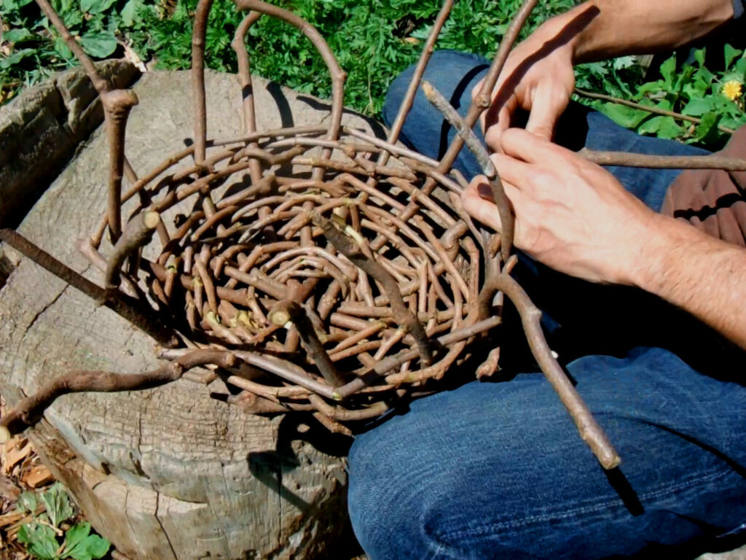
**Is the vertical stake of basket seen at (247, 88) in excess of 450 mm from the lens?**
yes

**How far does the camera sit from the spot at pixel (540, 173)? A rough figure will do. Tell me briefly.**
Maybe 937 mm.

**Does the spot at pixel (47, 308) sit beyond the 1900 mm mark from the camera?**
no

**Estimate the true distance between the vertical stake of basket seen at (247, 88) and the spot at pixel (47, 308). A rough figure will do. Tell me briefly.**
Straight line: 283 mm.

